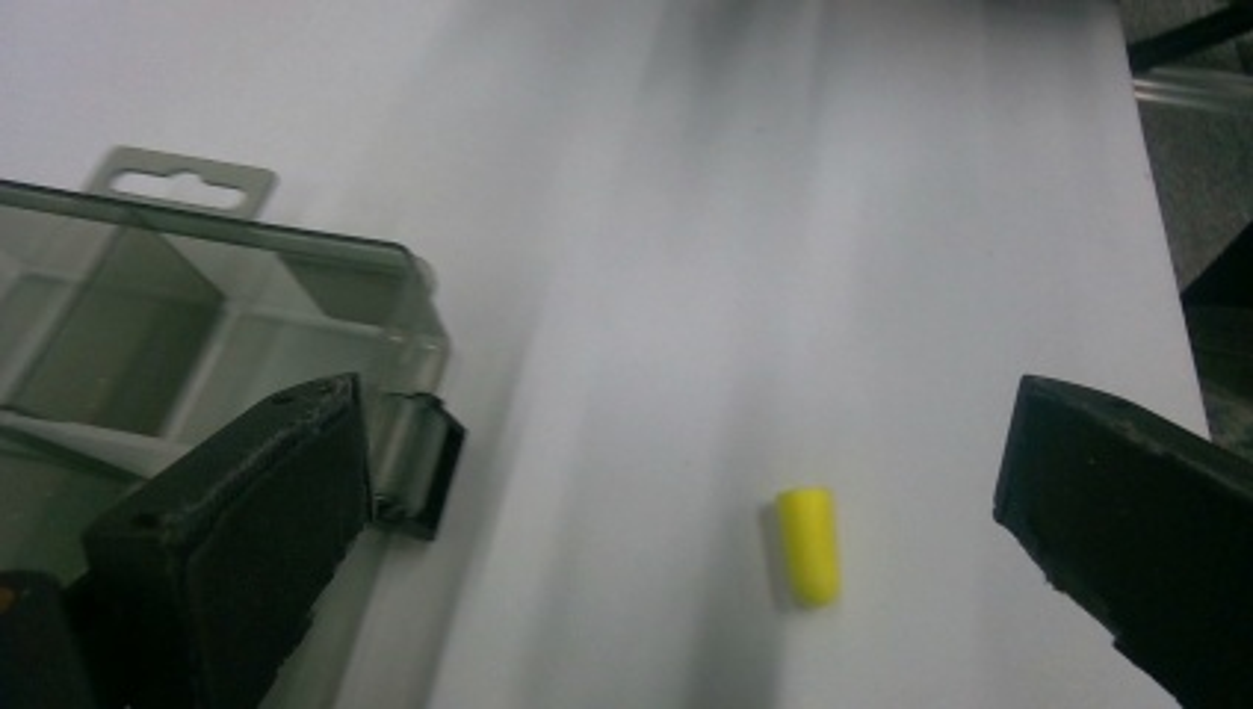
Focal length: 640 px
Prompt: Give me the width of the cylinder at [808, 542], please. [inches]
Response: Just about 0.4 in.

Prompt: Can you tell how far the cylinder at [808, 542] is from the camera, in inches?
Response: The camera is 5.5 in from the cylinder at [808, 542].

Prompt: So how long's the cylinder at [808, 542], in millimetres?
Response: It's about 24 mm long.

